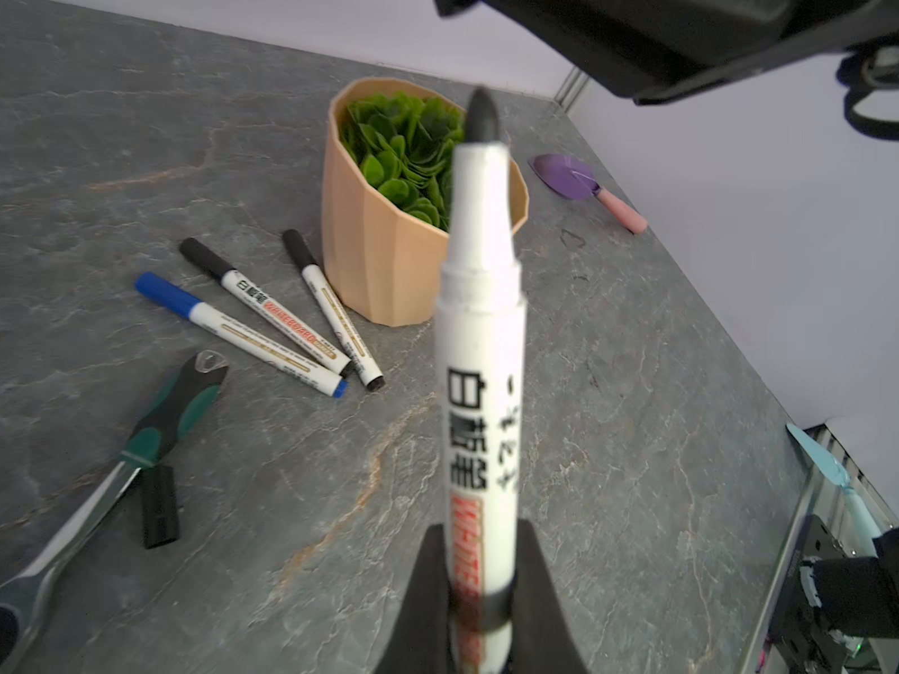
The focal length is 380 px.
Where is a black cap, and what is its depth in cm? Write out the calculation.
Pixel: (210, 263)
Edges: (182, 242), (226, 273)
Apparent size = sqrt((226 - 182)^2 + (273 - 242)^2) = 54 px
Physical size ≈ 3.5 cm
Depth = focal length * physical size / apparent size = 380 * 3.5 / 54 = 24.6 cm
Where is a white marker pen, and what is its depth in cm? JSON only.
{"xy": [169, 296], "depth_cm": 23.6}
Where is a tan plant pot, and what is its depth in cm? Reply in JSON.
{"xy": [382, 251], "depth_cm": 22.5}
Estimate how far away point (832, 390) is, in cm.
58.8
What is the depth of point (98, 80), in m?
0.295
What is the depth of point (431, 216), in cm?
23.9
